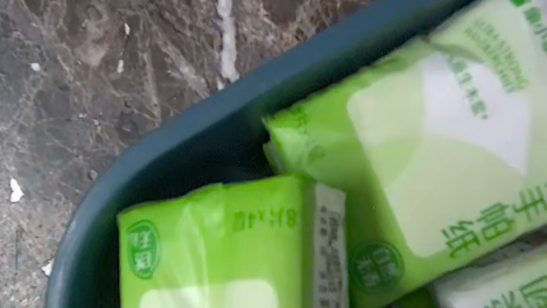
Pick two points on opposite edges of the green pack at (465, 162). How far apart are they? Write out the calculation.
True size ~ 4.7 cm
Endpoints: (402, 47), (509, 242)
Size in pixels = sqrt((509 - 402)**2 + (242 - 47)**2) = 222 px
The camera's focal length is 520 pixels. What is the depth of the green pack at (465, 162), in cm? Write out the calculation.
Depth = focal length * true size / size in pixels = 520 * 4.7 / 222 = 11.0 cm
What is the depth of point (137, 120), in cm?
18.3
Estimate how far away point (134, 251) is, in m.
0.113
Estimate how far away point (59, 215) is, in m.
0.184
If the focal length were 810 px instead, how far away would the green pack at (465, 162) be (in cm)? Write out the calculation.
Depth = focal length * true size / size in pixels = 810 * 4.7 / 222 = 17.1 cm
